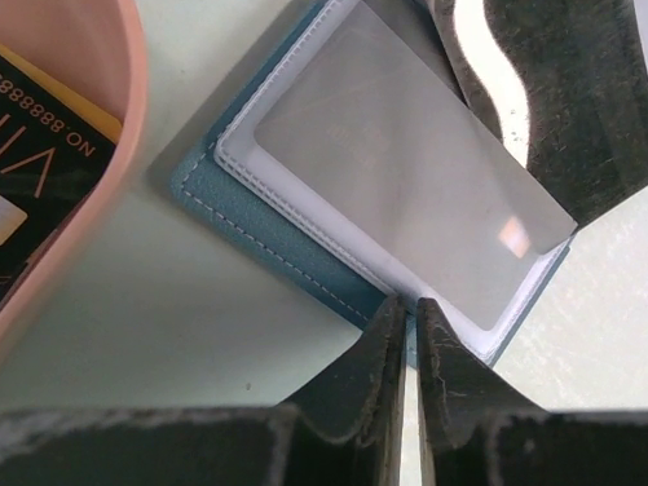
Q1. Please identify which of the point at (x=302, y=375) and the point at (x=83, y=8) is nearest the camera. Answer in a sentence.
A1. Of the two, the point at (x=302, y=375) and the point at (x=83, y=8), the one nearest the camera is the point at (x=83, y=8).

Q2. how far apart the point at (x=295, y=140) and the point at (x=163, y=341)
Answer in a sentence.
A2. Taking depth into account, the point at (x=295, y=140) and the point at (x=163, y=341) are 5.8 cm apart.

Q3. closest to cam between the point at (x=75, y=93) and the point at (x=462, y=191)? Answer in a sentence.
A3. In this photo, of the point at (x=75, y=93) and the point at (x=462, y=191), the one closer to the camera is the point at (x=75, y=93).

Q4. Depth to the point at (x=163, y=341), please. Answer in a sentence.
A4. In this image, the depth of the point at (x=163, y=341) is roughly 14.2 cm.

